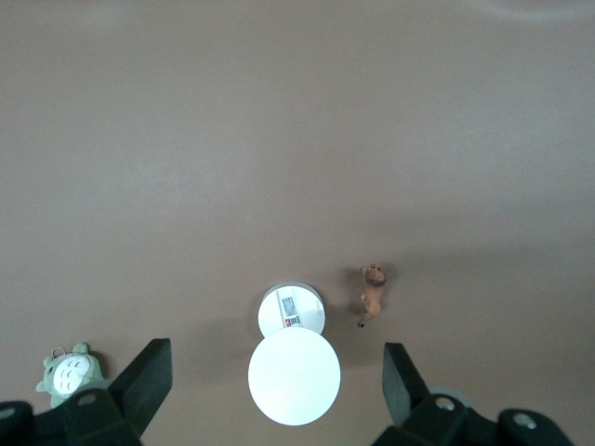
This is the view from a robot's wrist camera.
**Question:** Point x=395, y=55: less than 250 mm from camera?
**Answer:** no

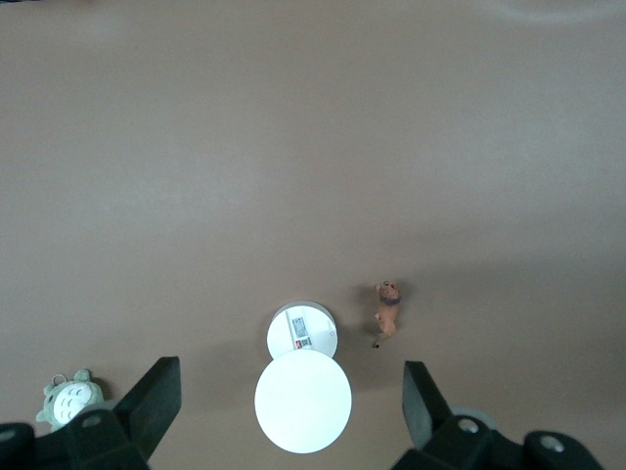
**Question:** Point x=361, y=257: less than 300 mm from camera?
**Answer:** no

